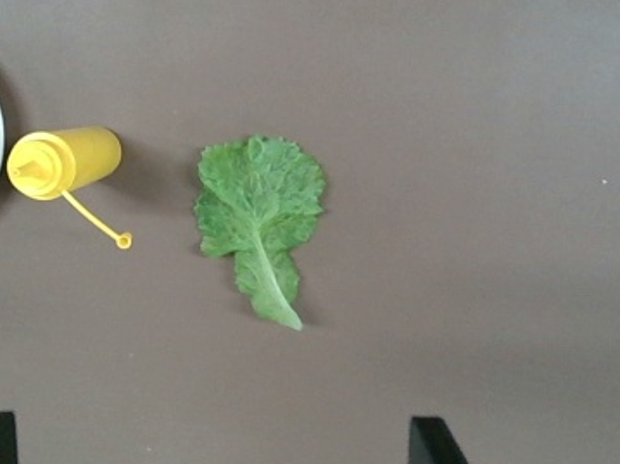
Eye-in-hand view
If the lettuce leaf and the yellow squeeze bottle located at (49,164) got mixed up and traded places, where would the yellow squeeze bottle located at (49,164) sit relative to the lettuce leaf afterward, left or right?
right
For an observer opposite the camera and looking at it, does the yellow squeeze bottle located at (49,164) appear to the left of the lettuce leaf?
no
